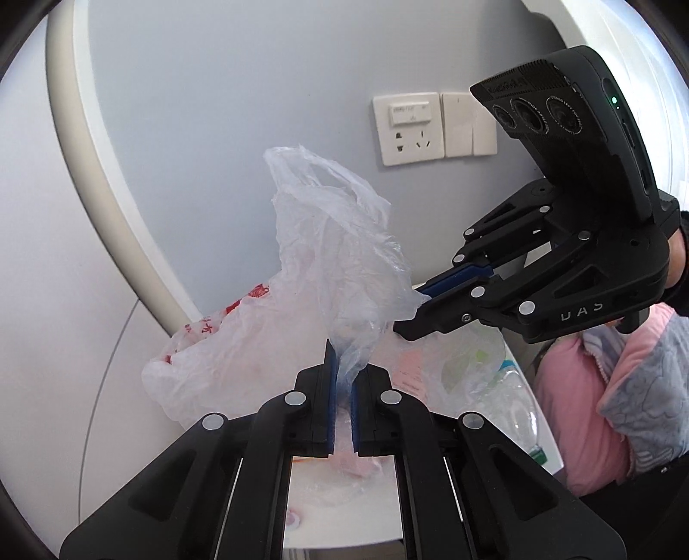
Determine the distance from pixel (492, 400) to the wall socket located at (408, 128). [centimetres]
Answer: Around 32.5 centimetres.
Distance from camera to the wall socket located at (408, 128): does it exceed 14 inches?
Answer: nope
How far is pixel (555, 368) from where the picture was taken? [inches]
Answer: 10.8 inches from the camera.
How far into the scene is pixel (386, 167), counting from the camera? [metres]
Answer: Approximately 0.311 metres.
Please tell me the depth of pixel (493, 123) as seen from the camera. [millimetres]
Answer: Maybe 267 millimetres.
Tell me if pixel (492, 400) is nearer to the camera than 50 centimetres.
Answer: yep
